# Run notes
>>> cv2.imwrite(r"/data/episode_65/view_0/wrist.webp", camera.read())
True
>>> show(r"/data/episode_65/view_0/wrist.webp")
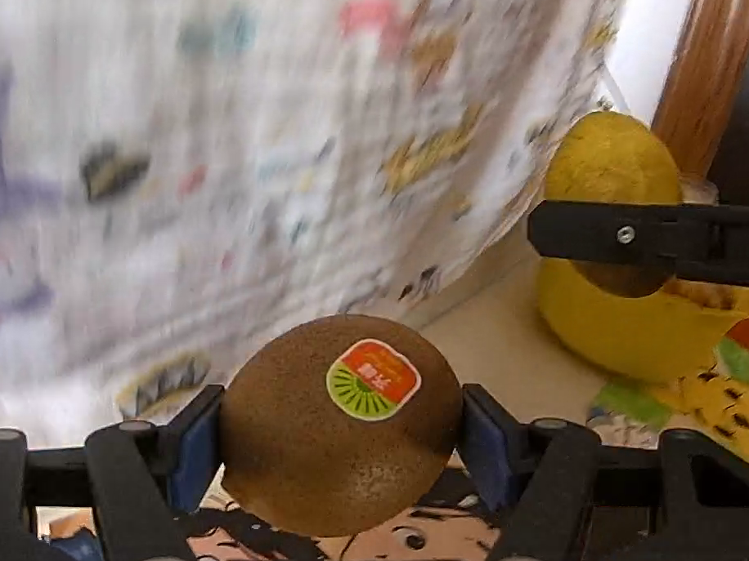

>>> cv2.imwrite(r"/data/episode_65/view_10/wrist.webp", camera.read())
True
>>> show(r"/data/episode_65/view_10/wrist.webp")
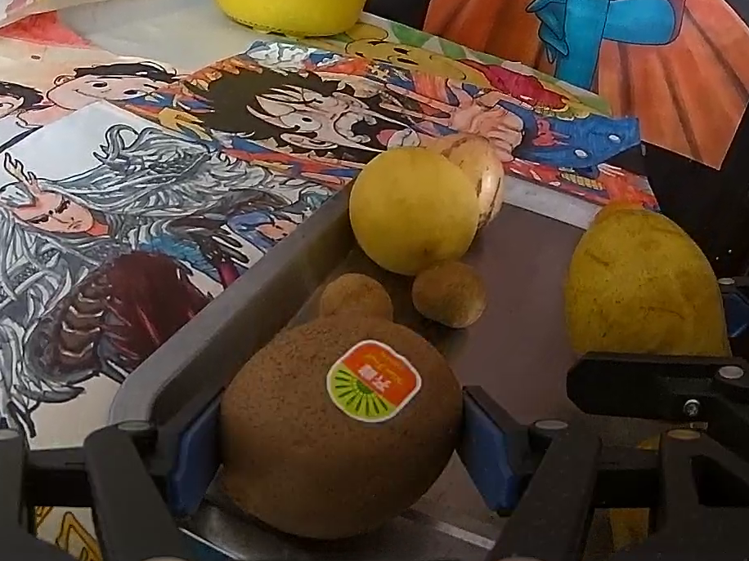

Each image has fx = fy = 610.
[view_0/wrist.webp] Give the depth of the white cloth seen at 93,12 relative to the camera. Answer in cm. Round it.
Maybe 11 centimeters.
